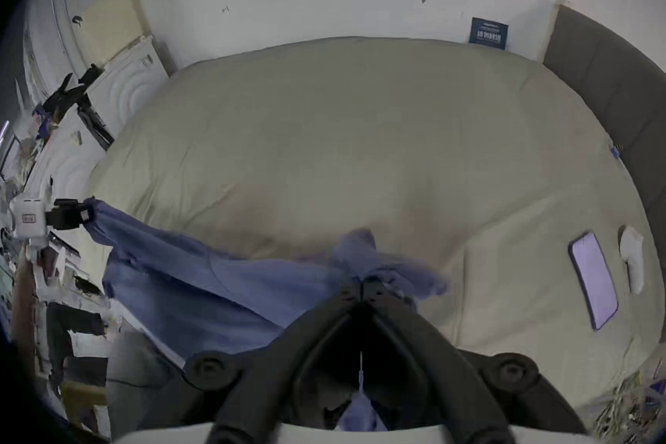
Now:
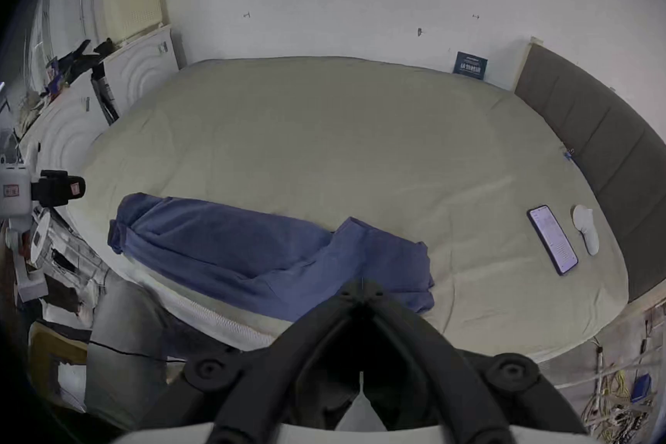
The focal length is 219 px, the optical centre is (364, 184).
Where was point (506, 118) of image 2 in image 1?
[540, 100]
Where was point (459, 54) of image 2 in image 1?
[475, 20]
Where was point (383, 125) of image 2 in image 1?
[381, 127]
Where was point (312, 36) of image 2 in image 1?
[300, 20]
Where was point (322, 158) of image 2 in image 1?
[297, 189]
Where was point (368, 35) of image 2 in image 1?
[364, 9]
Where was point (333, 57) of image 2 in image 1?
[327, 39]
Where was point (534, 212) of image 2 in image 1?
[576, 245]
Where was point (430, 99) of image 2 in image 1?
[444, 80]
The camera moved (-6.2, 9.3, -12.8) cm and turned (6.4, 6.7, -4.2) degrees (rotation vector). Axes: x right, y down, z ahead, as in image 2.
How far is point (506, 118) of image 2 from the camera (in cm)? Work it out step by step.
Same point in image 1: (540, 100)
Lens distortion: too large to triangulate
Depth by eye ≈ 66.2 cm
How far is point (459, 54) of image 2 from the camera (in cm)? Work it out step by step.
Same point in image 1: (475, 20)
Lens distortion: too large to triangulate
Depth by eye ≈ 96.1 cm
